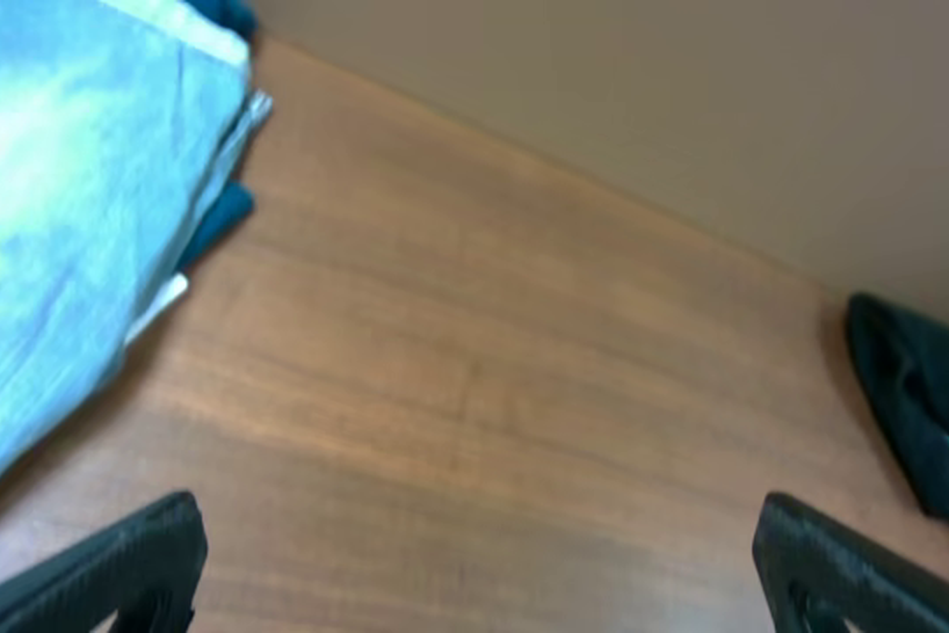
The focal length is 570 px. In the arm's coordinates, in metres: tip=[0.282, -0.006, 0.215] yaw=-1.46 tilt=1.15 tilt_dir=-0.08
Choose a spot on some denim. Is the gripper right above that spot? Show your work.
Denim: at (86, 122)
Where the gripper would land: below the picture
Error right in the picture ≈ -0.188 m
Error up in the picture ≈ 0.280 m
Picture right, in the arm's axes = (cos(yaw), sin(yaw)) = (cos(-1.46), sin(-1.46)) = (0.111, -0.994)
Picture up, in the arm's axes = (-sin(yaw), cos(yaw)) = (0.994, 0.111)
Move = error right · picture right + error up · picture up = -0.188 · (0.111, -0.994) + 0.280 · (0.994, 0.111) = (0.257, 0.218) m
Target = tip + move = (0.282, -0.006) + (0.257, 0.218) = (0.539, 0.212) m
Length of the move = √(0.257² + 0.218²) = 0.337 m
Lined up (within 0.02 m)? 0.337 ≥ 0.02, so no
